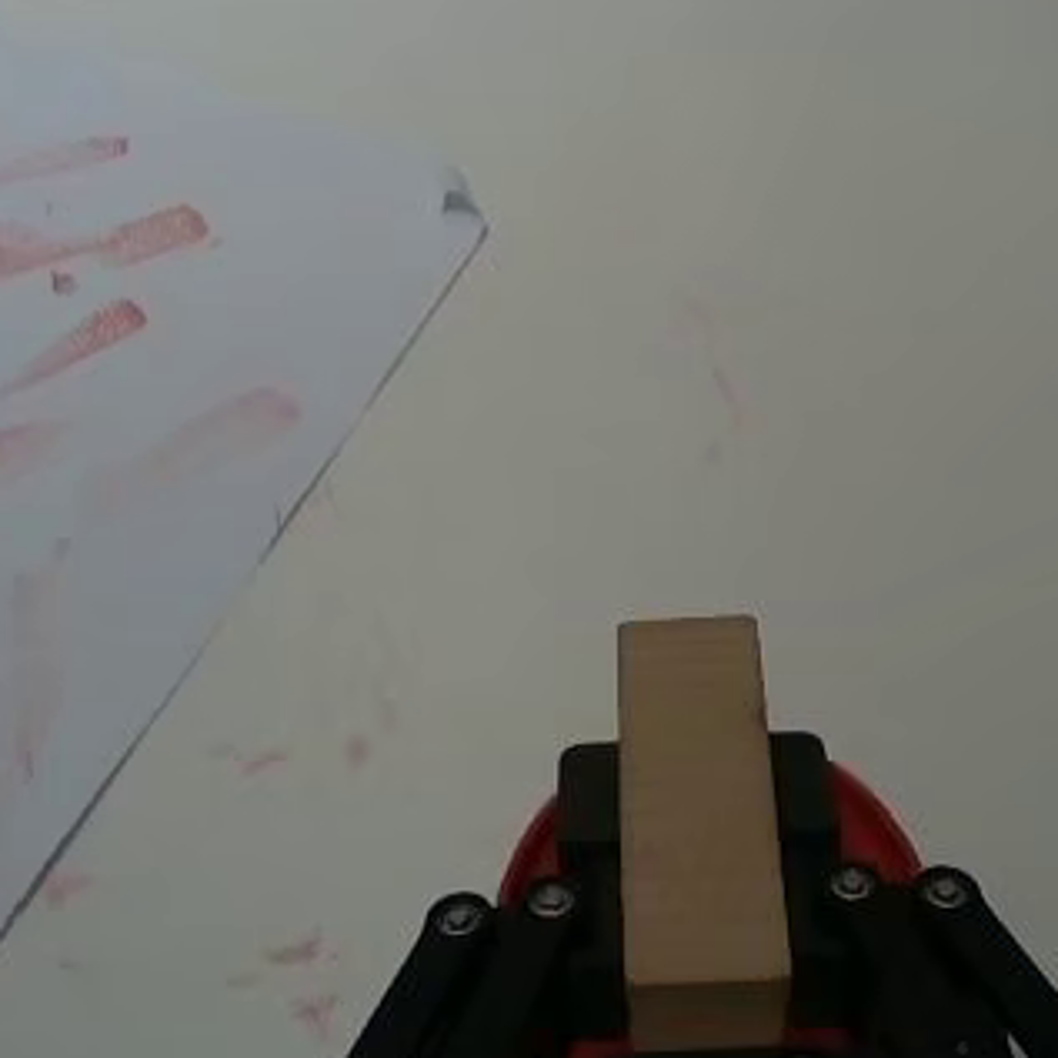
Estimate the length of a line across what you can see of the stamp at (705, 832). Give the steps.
True span ≈ 1.7 cm
Opposite edges: (622, 836), (775, 829)
Span in pixels = √((775 - 622)² + (836 - 829)²) = 153 px
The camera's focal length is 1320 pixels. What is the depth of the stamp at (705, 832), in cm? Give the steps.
Depth = focal length × true span / span in pixels = 1320 × 1.7 / 153 = 14.7 cm
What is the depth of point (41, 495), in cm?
25.0
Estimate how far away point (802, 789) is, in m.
0.156
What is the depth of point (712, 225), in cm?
28.5
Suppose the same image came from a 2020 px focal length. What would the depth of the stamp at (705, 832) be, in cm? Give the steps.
Depth = focal length × true span / span in pixels = 2020 × 1.7 / 153 = 22.4 cm
